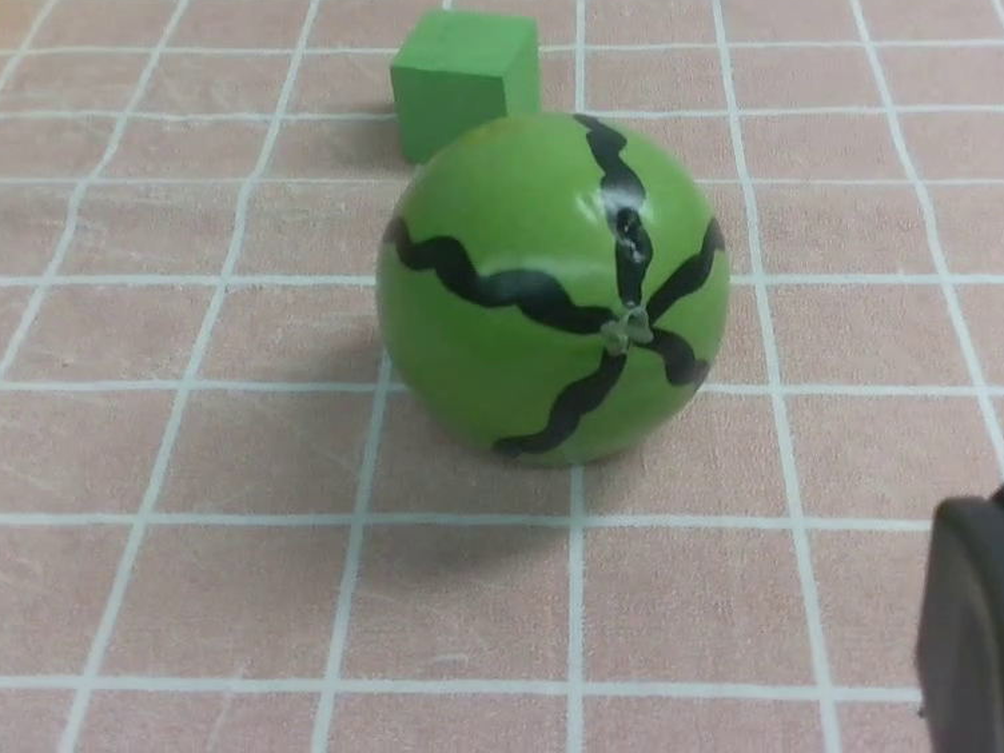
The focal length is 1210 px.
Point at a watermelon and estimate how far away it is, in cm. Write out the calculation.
Pixel: (550, 257)
Endpoints: (377, 288), (728, 288)
Size in the image = 728 - 377 = 351 px
True size ≈ 7.2 cm
Distance = focal length · true size / size in the image = 1210 · 7.2 / 351 = 24.8 cm
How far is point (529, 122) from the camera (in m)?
0.253
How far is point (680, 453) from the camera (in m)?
0.278
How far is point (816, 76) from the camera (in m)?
0.390
